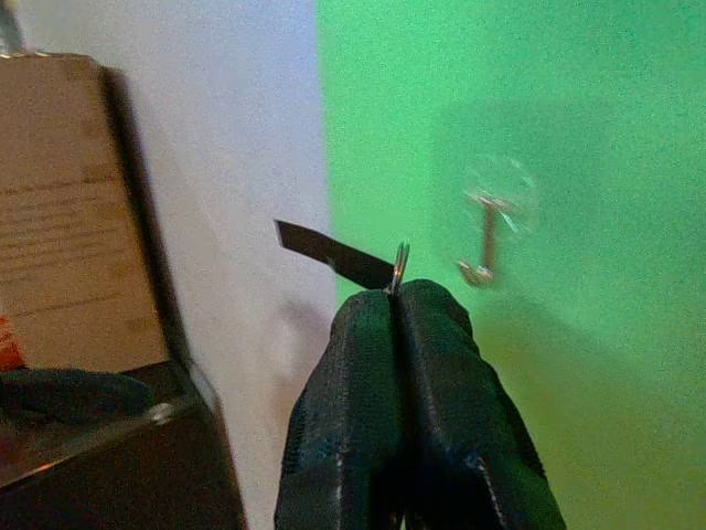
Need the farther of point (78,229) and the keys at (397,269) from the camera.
point (78,229)
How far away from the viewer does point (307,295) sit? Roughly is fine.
0.26 metres
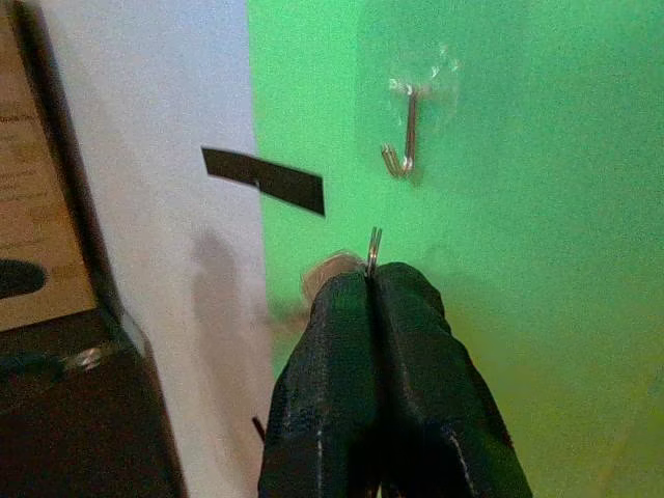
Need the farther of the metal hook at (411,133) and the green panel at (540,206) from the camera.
the metal hook
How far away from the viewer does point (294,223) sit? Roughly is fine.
0.20 metres
